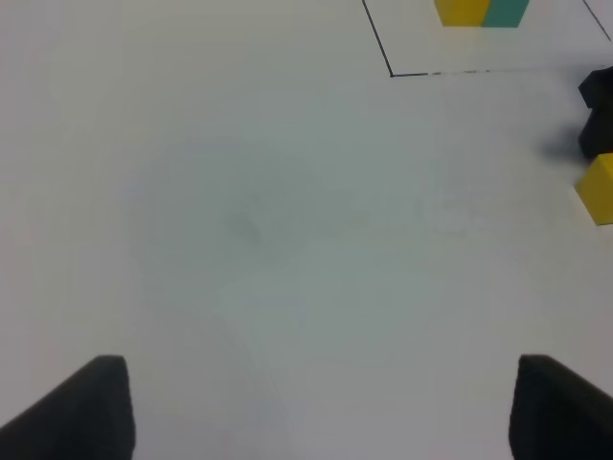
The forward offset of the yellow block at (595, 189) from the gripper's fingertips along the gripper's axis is thirty-one centimetres.
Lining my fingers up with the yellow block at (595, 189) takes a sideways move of twenty-one centimetres right.
